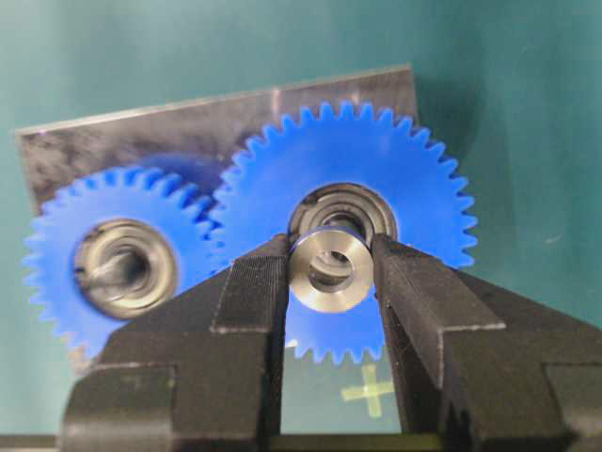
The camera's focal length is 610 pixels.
> For this image, determine the depth of the silver washer at (329, 268). (Unit: cm)
About 17.1 centimeters
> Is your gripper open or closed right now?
My gripper is closed around a small round metal part.
> What's the camera depth reading for the surface at (570, 369)? (Unit: cm)
About 8.3 centimeters
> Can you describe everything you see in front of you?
My two dark gripper fingers are holding a small, shiny, round metal part with a hole in it. Below it, two blue toothed gears with metal centers sit side by side on a metal plate, the right one larger than the left. The surface underneath is teal-green, with a yellowish cross-shaped mark on it.
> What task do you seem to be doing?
Assembling or disassembling a gear mechanism
